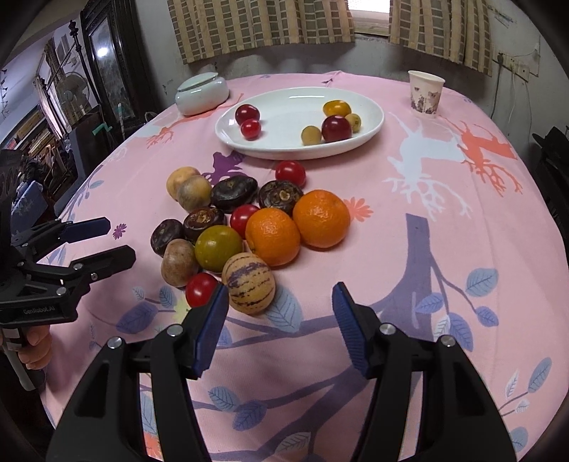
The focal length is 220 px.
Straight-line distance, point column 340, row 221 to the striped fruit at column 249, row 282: 7.9 cm.
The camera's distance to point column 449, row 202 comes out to 18.3 cm.
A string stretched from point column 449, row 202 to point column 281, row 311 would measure 20.4 cm.
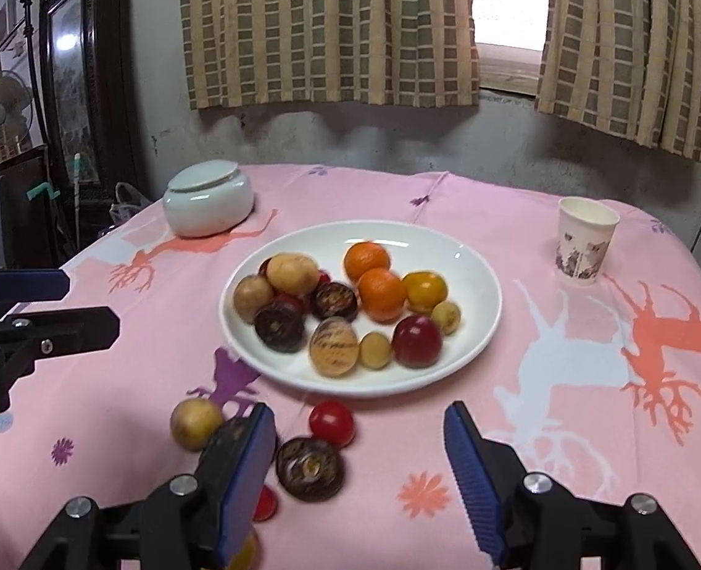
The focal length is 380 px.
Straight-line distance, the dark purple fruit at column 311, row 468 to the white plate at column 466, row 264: 25.8 cm.
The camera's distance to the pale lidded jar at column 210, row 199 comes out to 48.8 cm.
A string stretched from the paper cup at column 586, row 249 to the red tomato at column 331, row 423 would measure 31.1 cm.
